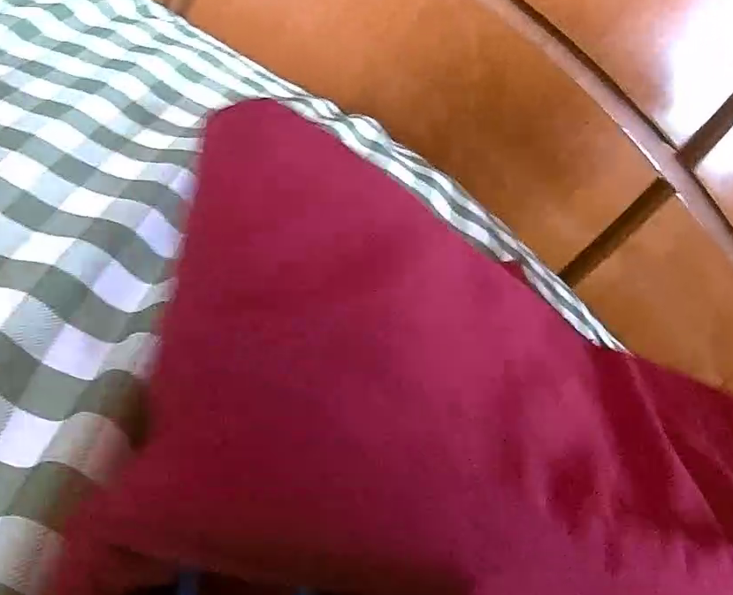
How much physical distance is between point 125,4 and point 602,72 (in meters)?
0.33

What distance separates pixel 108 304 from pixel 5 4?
0.725 ft

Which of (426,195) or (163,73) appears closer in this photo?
(163,73)

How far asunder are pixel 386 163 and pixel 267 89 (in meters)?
0.08

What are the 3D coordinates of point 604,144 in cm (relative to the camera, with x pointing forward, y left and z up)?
(39.8, -19.5, 12.6)

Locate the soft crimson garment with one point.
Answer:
[377,361]

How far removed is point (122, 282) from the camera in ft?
0.50

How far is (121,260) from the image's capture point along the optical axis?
0.514 feet

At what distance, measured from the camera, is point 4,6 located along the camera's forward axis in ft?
0.72

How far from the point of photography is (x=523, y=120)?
39.8cm

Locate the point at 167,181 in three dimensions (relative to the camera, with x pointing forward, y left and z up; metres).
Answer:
(0.194, 0.073, 0.046)

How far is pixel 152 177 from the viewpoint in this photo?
19.3 cm

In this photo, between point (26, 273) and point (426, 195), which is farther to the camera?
point (426, 195)

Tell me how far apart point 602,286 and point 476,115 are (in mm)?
192

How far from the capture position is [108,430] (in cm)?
11.3

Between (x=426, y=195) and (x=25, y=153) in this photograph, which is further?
(x=426, y=195)

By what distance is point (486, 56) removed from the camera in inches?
14.68

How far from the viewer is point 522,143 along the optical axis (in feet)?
1.34
